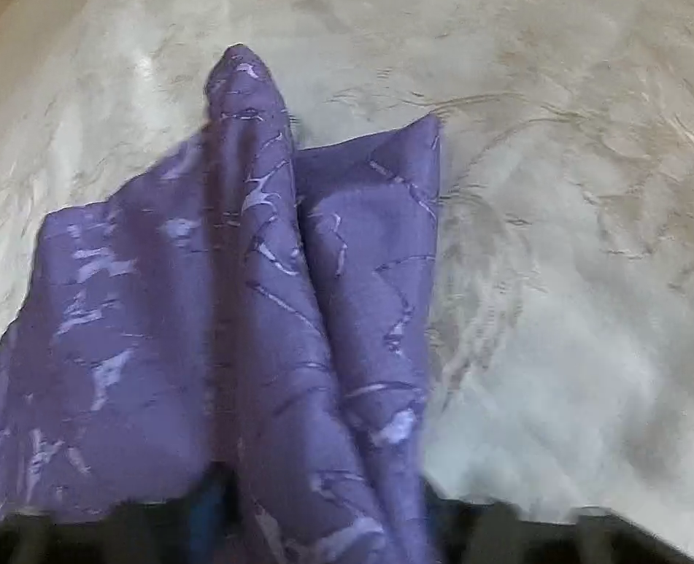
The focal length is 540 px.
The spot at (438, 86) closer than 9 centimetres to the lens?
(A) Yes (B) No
B
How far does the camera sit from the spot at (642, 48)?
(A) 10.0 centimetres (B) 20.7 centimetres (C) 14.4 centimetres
C
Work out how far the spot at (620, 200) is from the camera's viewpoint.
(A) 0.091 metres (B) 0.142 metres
B
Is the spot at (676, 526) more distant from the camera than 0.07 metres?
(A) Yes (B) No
A
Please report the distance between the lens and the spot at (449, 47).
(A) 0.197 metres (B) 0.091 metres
A
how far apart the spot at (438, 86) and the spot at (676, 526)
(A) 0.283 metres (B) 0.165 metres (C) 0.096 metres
B
